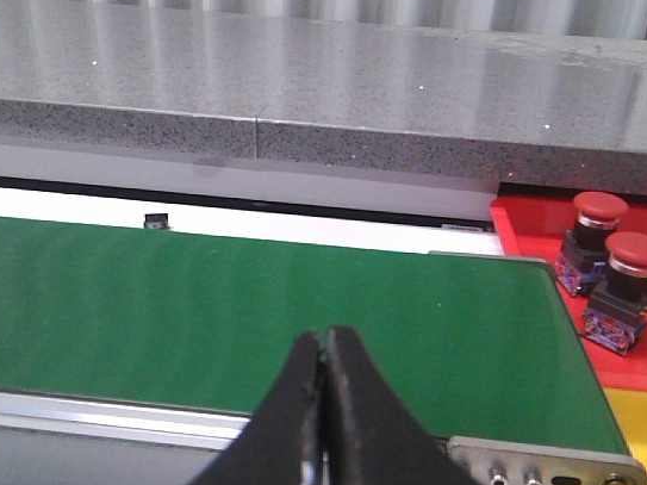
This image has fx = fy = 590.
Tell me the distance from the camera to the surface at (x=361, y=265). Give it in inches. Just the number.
14.2
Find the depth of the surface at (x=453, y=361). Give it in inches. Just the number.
11.4
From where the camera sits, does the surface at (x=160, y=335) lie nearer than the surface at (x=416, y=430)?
No
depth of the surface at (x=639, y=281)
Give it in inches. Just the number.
14.8
